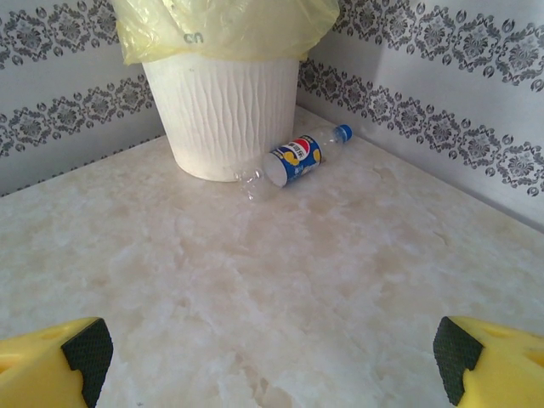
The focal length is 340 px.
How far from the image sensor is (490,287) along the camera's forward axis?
402 millimetres

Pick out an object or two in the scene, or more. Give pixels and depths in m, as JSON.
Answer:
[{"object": "blue-labelled bottle", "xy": [297, 157], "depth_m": 0.519}, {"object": "yellow bag", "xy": [221, 25], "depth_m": 0.375}]

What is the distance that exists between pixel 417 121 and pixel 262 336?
42.6 centimetres

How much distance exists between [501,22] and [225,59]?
343 mm

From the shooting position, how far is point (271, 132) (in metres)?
0.521

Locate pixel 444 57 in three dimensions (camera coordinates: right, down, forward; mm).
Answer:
(249, -217, 478)

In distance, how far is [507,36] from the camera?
411mm

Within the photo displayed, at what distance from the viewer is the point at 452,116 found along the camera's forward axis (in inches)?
19.92

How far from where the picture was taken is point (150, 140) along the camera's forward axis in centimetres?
66.0

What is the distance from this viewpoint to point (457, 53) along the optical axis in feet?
1.513

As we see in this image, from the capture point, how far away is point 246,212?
506 millimetres

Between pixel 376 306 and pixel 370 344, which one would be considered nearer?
pixel 370 344

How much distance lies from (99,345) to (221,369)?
0.921 ft

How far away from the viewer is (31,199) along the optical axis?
537mm

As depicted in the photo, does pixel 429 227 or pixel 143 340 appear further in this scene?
pixel 429 227

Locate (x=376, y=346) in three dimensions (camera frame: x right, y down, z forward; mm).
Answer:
(111, 147, 353)

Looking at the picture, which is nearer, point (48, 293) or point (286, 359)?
point (286, 359)

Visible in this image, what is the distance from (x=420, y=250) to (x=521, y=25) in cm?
29.6
